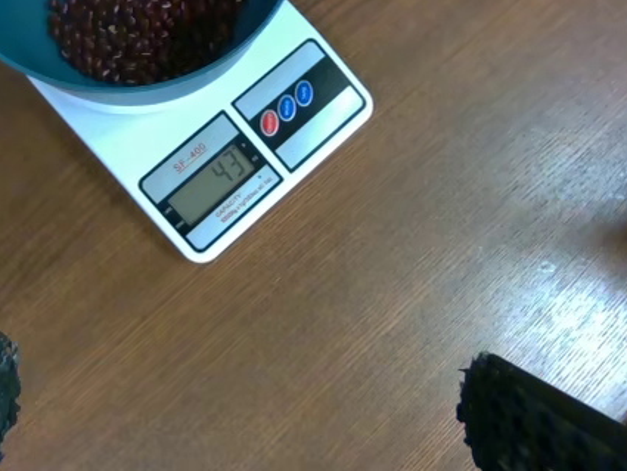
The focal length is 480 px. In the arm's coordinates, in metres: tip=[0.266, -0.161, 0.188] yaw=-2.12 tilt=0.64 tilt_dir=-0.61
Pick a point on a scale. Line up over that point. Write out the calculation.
Scale: pixel (210, 155)
Spot straight below the gripper: (231, 321)
Offset right in the image: about -0.014 m
Offset up in the image: about 0.098 m
Image right, in the arm's axes = (cos(yaw), sin(yaw)) = (cos(-2.12), sin(-2.12)) = (-0.522, -0.853)
Image up, in the arm's axes = (-sin(yaw), cos(yaw)) = (0.853, -0.522)
Move = offset right * image right + offset up * image up = -0.014 * (-0.522, -0.853) + 0.098 * (0.853, -0.522) = (0.091, -0.039) m
New position = tip + move = (0.266, -0.161) + (0.091, -0.039) = (0.357, -0.200) m
Length of the move = sqrt(0.091^2 + (-0.039)^2) = 0.099 m
Lined up before the move (within 0.02 m)? 0.099 >= 0.02, so no
